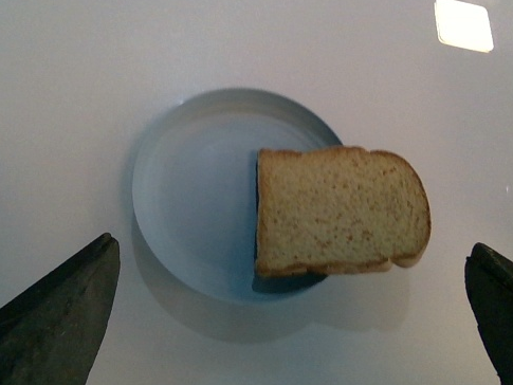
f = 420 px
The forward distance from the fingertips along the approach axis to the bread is 20.6cm.
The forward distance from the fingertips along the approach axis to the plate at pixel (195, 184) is 24.1cm.
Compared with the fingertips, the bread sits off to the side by 6.7cm to the right.
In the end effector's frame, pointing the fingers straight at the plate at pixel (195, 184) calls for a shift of 6.0cm to the left and 13.6cm down.
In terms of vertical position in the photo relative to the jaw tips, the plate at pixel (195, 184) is further up.
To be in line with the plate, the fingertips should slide 6.0cm to the left.
